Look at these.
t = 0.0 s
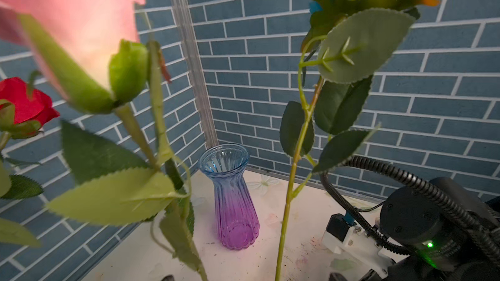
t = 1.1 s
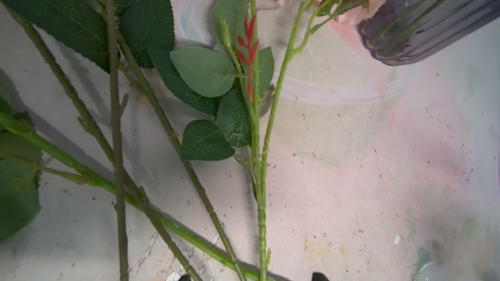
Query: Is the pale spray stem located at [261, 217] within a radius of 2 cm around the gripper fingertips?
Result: no
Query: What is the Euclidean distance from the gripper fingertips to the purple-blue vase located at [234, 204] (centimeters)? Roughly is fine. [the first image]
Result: 35
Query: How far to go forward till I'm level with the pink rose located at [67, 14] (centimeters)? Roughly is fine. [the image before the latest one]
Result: 3
